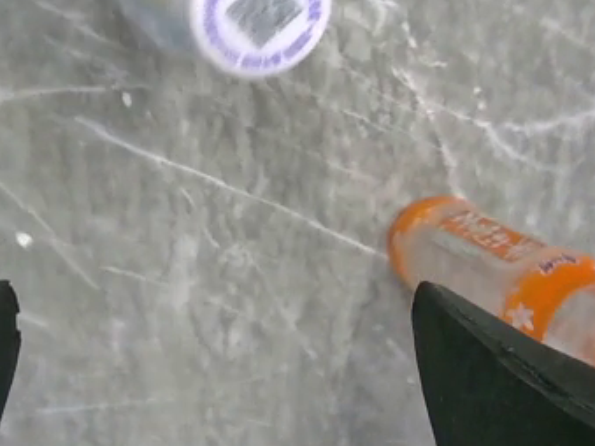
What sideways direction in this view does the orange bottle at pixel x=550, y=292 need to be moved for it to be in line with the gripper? Left
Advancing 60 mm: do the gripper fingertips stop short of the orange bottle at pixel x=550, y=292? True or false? True
